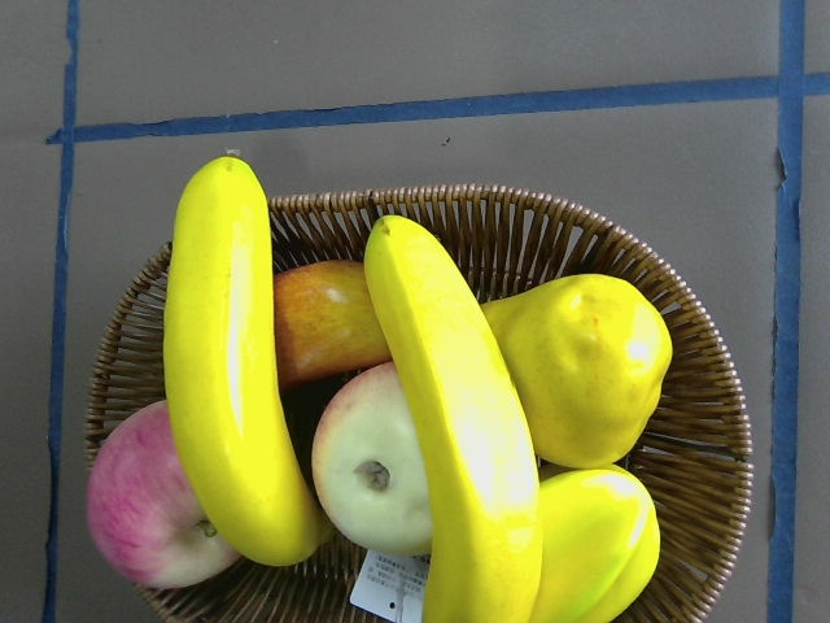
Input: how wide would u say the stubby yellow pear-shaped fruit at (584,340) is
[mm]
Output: Approximately 60 millimetres
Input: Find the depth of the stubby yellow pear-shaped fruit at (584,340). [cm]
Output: Approximately 21.4 centimetres
